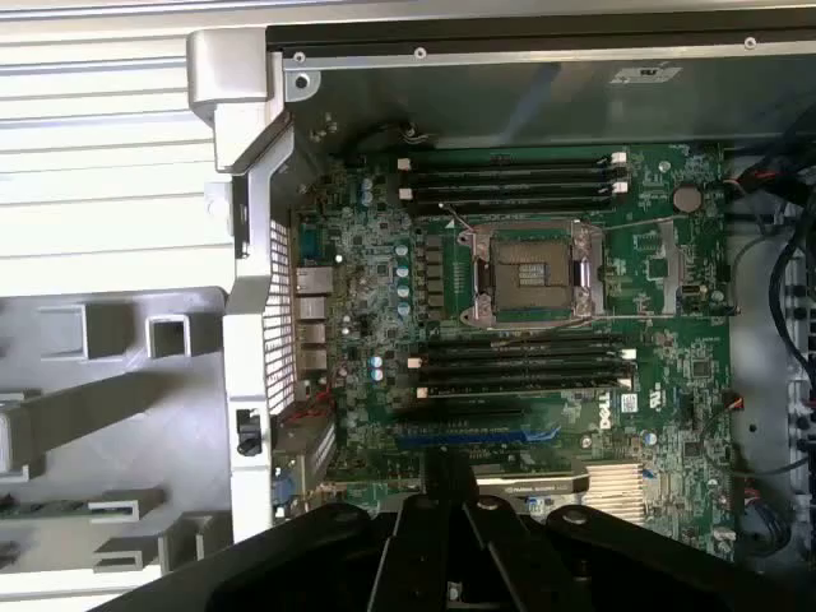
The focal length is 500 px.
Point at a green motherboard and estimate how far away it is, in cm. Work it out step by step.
Position in the image: (570, 369)
Edge pixels: (325, 359), (729, 349)
Span in pixels = sqrt((729 - 325)^2 + (359 - 349)^2) = 404 px
True span ≈ 29.3 cm
Distance = focal length * true span / span in pixels = 500 * 29.3 / 404 = 36.3 cm
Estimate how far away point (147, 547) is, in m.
0.352
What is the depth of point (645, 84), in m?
0.264
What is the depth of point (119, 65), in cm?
36.7
